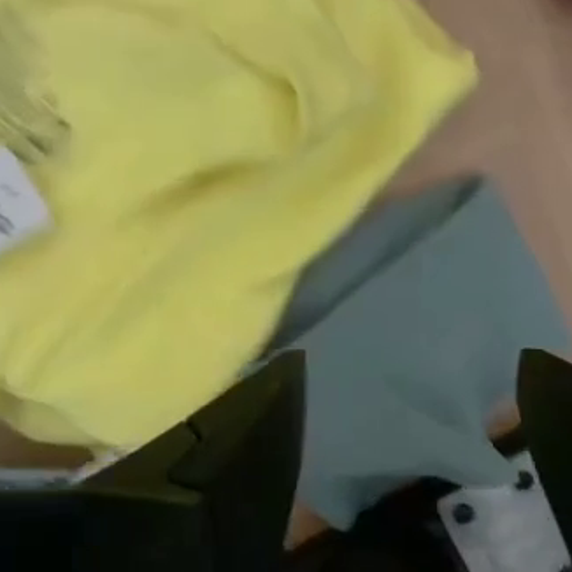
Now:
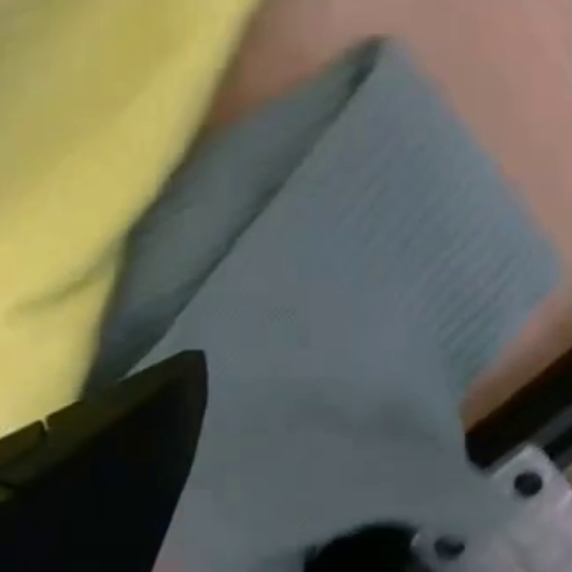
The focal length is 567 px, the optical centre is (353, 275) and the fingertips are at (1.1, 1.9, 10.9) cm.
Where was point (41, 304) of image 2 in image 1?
[261, 288]
